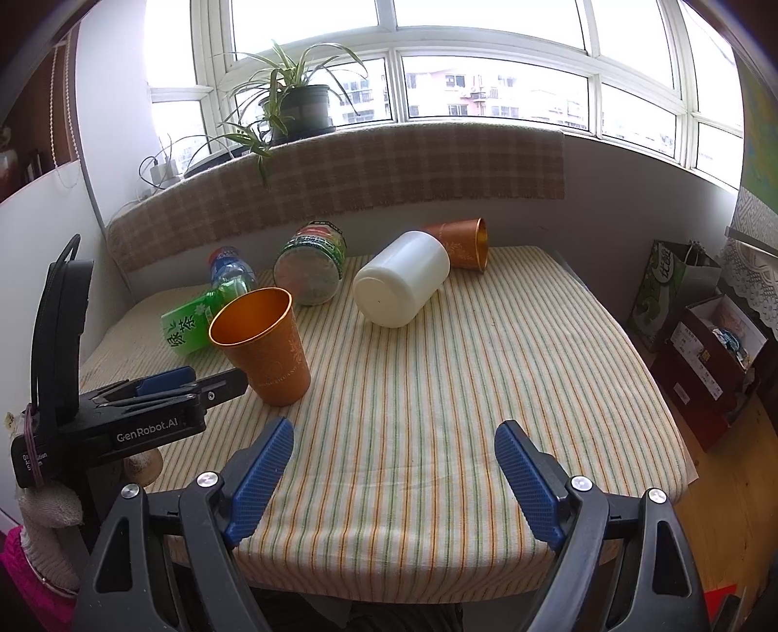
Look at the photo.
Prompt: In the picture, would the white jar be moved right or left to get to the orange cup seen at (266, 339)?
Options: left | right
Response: left

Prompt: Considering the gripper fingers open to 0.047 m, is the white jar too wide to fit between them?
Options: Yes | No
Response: Yes

